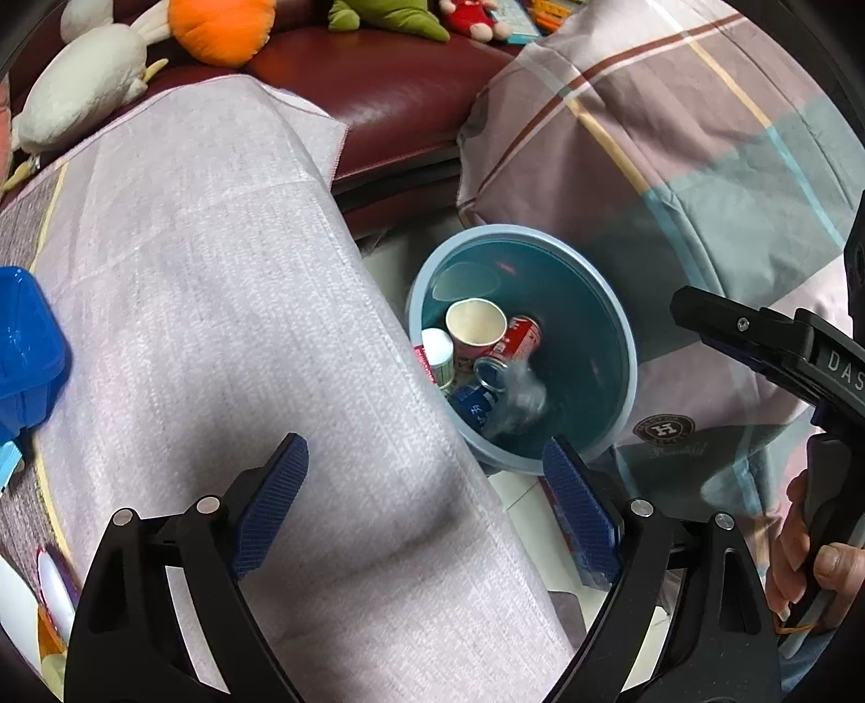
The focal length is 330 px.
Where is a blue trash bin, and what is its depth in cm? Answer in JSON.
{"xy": [514, 267], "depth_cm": 35.6}
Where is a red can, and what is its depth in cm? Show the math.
Location: (520, 340)
Edge pixels: (482, 385), (533, 320)
Size in pixels = √((533 − 482)² + (385 − 320)²) = 83 px
Real size ≈ 10.5 cm
Depth = focal length × real size ÷ size in pixels = 330 × 10.5 ÷ 83 = 41.7 cm
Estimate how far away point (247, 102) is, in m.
0.22
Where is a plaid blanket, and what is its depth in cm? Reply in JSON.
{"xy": [656, 135], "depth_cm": 22.0}
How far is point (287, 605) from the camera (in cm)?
11.5
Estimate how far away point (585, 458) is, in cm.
24.2
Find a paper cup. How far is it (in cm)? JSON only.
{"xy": [476, 323], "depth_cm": 39.9}
